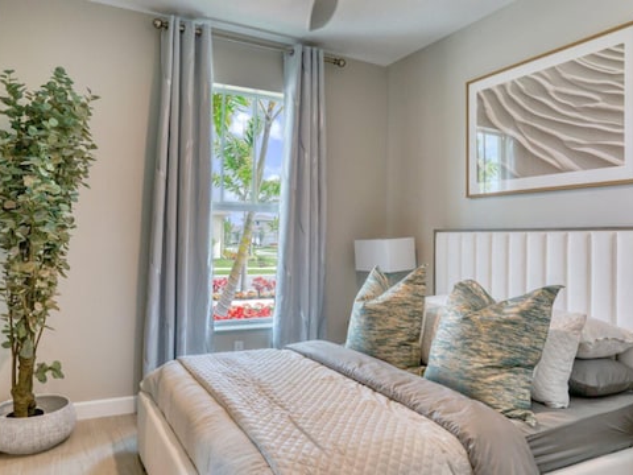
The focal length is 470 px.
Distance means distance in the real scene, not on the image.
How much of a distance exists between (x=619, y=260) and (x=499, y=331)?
3.08 ft

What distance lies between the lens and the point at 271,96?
3.79 meters

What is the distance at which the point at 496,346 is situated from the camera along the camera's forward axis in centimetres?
185

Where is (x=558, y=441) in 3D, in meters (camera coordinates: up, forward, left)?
(-0.74, 1.74, -0.88)

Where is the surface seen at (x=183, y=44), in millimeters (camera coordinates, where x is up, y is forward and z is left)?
(1346, 3265, 925)

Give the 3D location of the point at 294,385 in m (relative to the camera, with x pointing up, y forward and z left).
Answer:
(-0.63, 2.00, 0.09)

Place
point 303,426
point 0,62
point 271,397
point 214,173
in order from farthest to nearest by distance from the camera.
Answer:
point 214,173 > point 0,62 > point 271,397 > point 303,426

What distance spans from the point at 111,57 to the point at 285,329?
2.30 m

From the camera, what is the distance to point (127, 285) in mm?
3230

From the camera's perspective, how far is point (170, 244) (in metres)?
3.16

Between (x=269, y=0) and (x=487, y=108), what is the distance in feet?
5.26

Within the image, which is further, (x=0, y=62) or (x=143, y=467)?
(x=0, y=62)

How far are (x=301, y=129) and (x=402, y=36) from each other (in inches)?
41.2

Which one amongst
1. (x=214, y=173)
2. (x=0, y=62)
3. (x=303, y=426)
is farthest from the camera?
(x=214, y=173)

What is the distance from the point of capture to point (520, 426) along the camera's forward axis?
1731 mm

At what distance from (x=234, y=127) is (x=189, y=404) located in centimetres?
237

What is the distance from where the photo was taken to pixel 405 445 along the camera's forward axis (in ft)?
4.86

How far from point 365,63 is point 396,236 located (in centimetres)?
153

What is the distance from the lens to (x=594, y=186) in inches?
101

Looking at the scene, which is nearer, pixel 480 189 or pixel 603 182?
pixel 603 182

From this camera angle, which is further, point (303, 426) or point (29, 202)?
point (29, 202)

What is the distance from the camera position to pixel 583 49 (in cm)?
263

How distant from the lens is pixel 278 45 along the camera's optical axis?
3.69m
